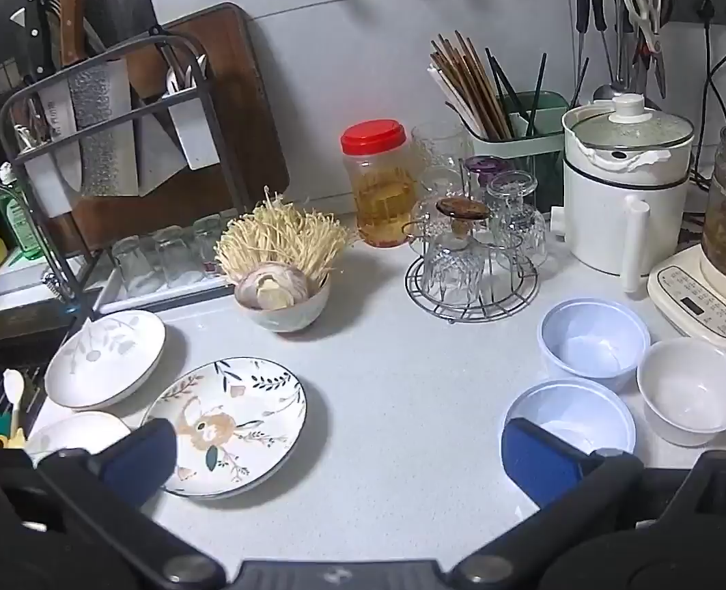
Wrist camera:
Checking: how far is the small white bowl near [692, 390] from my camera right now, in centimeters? 43.5 cm
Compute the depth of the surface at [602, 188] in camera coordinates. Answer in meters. 0.545 m
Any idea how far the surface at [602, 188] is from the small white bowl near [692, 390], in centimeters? 25.5 cm
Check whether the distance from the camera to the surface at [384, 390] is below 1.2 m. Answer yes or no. yes
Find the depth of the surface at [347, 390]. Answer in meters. 0.535 m
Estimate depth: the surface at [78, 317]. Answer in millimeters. 756 mm
